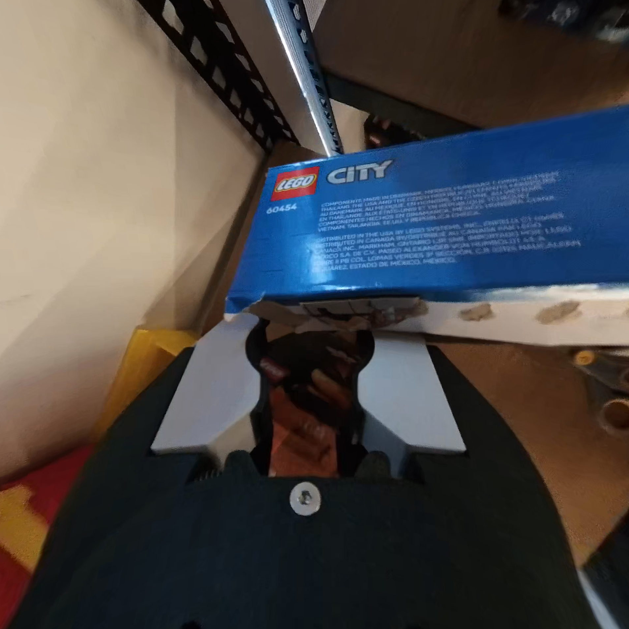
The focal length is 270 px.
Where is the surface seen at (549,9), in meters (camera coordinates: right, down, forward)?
(0.248, -0.323, 0.281)

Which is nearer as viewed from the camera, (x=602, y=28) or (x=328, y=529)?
(x=328, y=529)

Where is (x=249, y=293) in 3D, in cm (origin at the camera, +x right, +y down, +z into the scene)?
(-2.2, -0.7, 8.8)

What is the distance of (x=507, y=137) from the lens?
0.294 feet

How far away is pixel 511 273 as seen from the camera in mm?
69

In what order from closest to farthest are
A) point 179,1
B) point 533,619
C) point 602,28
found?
point 533,619 < point 179,1 < point 602,28

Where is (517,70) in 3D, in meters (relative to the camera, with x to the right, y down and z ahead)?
(0.235, -0.284, 0.309)

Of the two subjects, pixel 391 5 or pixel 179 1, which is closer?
pixel 179 1

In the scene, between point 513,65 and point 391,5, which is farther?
point 391,5

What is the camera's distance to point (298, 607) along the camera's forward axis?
3.9 cm

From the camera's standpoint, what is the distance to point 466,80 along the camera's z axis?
323mm

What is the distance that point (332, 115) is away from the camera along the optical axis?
48.7 centimetres

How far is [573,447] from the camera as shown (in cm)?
32.4

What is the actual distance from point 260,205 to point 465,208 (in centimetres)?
7.3

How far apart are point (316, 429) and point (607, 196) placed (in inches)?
5.69

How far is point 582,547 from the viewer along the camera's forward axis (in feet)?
1.080

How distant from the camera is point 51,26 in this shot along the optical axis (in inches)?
6.46

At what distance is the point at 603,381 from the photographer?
0.302 meters

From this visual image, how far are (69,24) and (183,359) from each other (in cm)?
24.7

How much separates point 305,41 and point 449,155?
39.7 cm

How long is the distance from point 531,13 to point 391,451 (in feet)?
1.578

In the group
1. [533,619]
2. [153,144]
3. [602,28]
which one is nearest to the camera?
[533,619]

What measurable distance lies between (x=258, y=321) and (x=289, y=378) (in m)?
0.091
